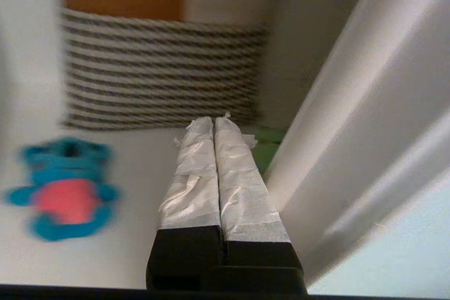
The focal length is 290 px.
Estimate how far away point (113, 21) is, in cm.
51.7
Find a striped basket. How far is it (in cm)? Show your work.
Position in the image: (164, 71)
Endpoints: (157, 127), (166, 20)
Apparent size = sqrt((166 - 157)^2 + (127 - 20)^2) = 107 px
Real size ≈ 21.0 cm
Depth = focal length * real size / apparent size = 290 * 21.0 / 107 = 56.9 cm
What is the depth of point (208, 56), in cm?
58.1
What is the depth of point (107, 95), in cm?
57.4
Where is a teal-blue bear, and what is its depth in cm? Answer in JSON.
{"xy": [67, 189], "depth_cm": 43.8}
